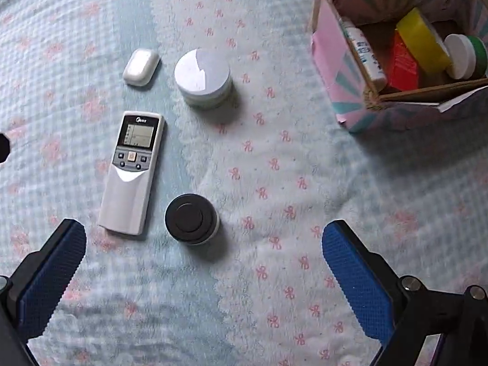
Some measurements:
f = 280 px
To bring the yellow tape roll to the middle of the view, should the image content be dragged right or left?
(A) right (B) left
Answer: (B) left
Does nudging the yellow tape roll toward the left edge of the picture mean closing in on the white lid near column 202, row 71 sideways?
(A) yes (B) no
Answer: (A) yes
